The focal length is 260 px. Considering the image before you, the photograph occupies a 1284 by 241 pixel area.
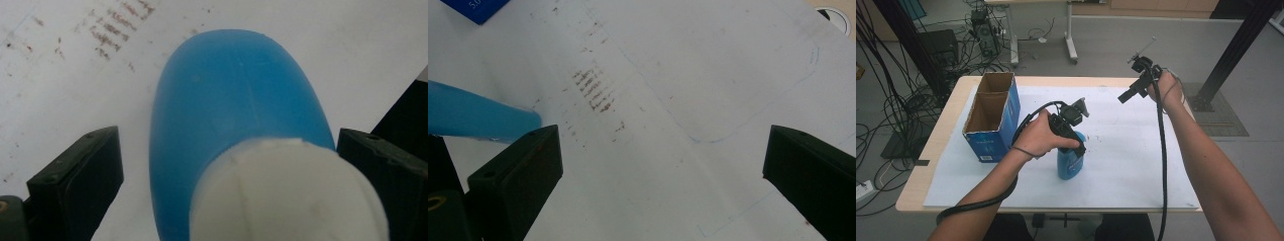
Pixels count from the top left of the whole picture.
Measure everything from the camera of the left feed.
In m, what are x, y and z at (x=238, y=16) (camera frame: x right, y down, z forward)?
(0.022, -0.094, 0.229)

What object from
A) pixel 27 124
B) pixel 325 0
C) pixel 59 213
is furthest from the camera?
pixel 325 0

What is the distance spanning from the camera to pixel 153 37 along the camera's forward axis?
0.22m

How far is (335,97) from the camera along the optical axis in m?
0.24

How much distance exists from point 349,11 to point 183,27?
0.15 meters

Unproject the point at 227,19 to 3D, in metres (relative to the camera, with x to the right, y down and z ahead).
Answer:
(0.012, -0.090, 0.228)

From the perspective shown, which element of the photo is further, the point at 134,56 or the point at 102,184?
the point at 134,56

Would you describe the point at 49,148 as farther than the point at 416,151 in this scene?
No

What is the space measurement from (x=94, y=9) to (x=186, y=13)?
8.0 centimetres

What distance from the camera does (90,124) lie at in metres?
0.21

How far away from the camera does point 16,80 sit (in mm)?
207

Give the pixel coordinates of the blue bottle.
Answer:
[227, 91]

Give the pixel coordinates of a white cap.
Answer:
(288, 206)

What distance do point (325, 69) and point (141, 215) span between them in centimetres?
21.5

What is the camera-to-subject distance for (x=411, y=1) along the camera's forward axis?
24.9 centimetres

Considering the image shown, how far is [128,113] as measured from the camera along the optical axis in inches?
8.63

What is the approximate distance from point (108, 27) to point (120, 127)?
8.7 cm

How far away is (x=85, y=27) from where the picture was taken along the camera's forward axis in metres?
0.21

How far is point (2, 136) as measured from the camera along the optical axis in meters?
0.21
